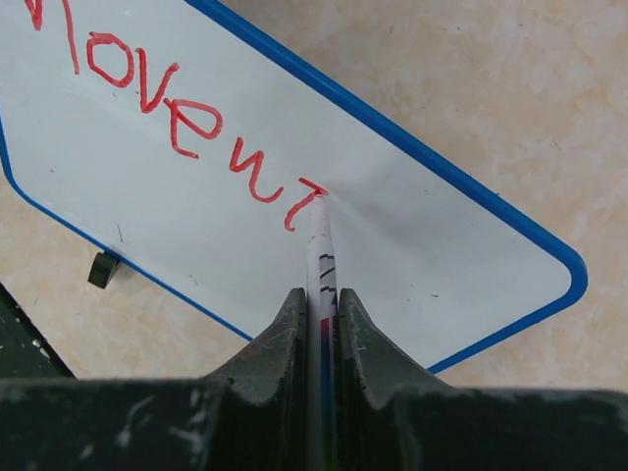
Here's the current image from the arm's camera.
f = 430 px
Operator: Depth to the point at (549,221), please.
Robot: roughly 13.9 inches
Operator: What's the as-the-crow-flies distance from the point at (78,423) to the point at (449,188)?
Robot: roughly 5.9 inches
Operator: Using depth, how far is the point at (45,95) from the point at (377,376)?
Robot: roughly 9.0 inches
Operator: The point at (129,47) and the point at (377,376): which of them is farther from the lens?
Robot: the point at (129,47)
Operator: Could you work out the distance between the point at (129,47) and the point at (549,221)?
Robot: roughly 13.3 inches
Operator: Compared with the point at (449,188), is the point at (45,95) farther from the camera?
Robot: yes
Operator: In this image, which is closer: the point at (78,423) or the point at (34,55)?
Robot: the point at (78,423)
